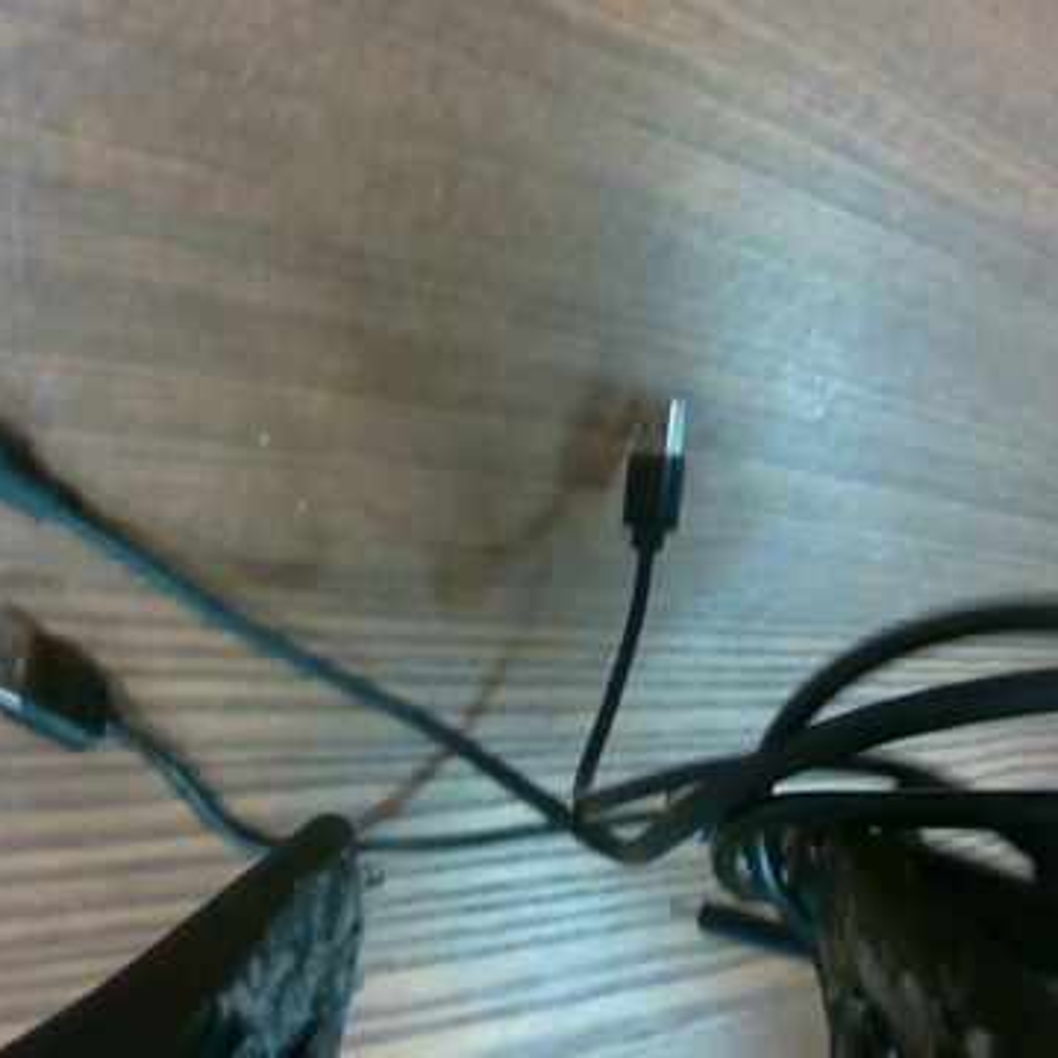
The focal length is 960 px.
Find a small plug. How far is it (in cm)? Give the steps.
Location: (16, 665)
Edge pixels: (9, 718), (51, 637)
Size in the image = √((51 − 9)² + (718 − 637)²) = 91 px
True size ≈ 1.5 cm
Depth = focal length × true size / size in the image = 960 × 1.5 / 91 = 15.8 cm
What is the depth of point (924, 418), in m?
0.267
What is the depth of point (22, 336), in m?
0.153
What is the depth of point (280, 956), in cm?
7.1
